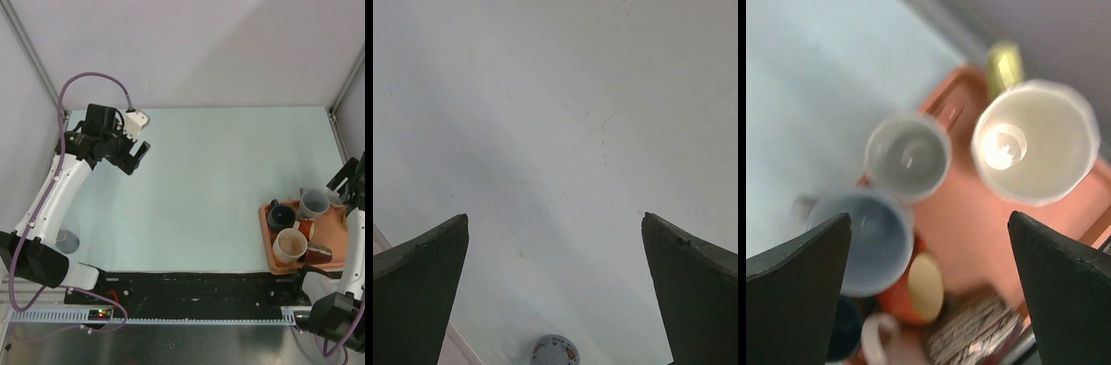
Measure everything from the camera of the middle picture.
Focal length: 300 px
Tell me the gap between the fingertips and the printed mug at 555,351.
around 0.322 m
